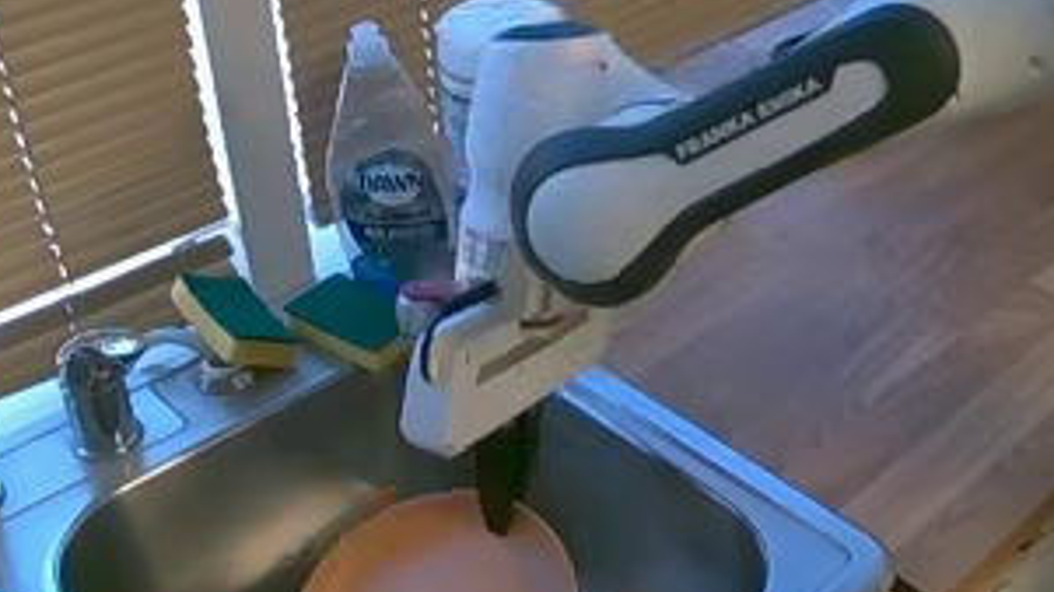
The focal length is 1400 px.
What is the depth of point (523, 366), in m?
0.913
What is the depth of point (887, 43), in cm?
70.7
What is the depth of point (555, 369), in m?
0.953
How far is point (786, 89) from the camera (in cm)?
72.0
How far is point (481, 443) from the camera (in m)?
0.941
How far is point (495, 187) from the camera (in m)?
0.866
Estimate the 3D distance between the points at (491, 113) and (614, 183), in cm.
14.0
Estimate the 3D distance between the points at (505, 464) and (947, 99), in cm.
40.3
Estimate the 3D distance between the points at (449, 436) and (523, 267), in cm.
11.2
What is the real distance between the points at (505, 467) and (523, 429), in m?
0.028
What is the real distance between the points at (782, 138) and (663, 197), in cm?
7.1
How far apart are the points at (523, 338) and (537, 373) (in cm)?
3.5
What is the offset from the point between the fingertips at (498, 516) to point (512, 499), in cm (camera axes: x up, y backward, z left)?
1.5, 1.1, -1.1
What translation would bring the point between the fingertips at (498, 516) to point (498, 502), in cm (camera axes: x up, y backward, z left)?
1.4, 1.7, -0.1
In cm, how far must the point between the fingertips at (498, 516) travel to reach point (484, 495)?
2.3
